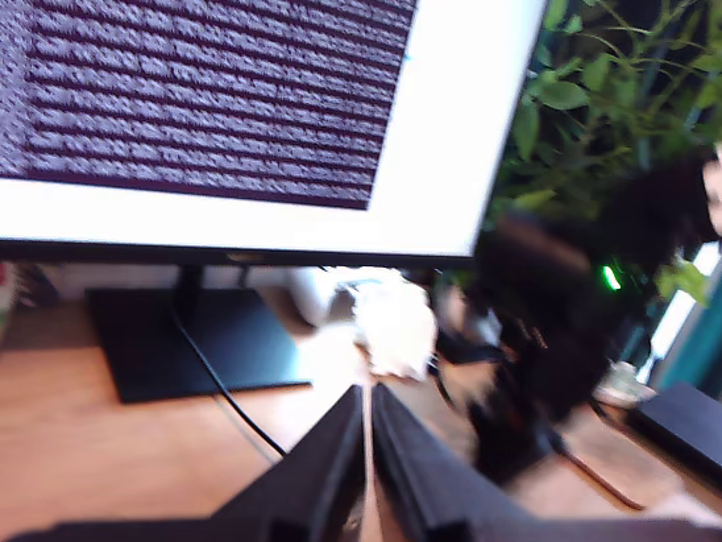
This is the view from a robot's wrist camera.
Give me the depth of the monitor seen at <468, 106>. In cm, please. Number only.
58.7
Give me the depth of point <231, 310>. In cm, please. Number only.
65.8
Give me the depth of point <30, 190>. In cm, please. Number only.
42.0
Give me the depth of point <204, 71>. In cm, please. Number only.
44.5
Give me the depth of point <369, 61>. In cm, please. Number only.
51.0
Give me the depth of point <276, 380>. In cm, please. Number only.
56.1
